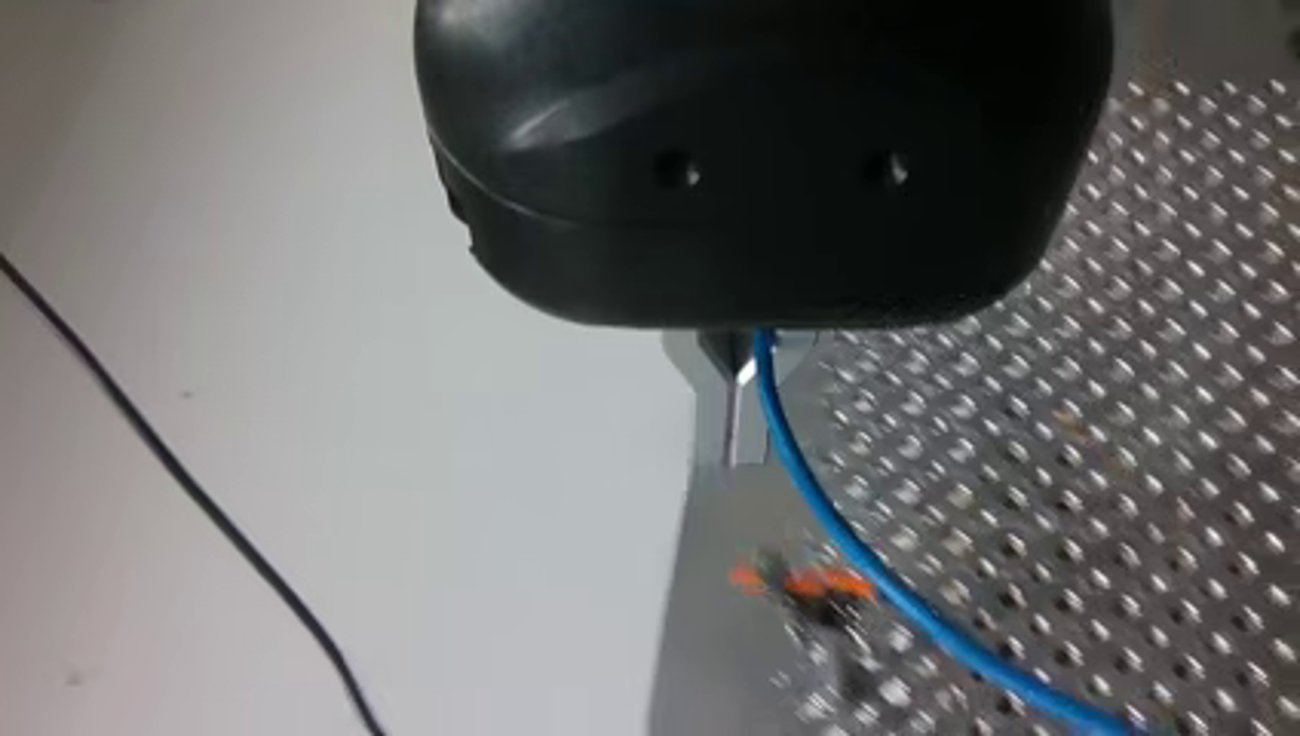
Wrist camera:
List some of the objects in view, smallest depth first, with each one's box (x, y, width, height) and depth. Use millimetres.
- orange and black object: [730, 552, 144, 77], 368 mm
- perforated metal sheet: [650, 0, 650, 736], 368 mm

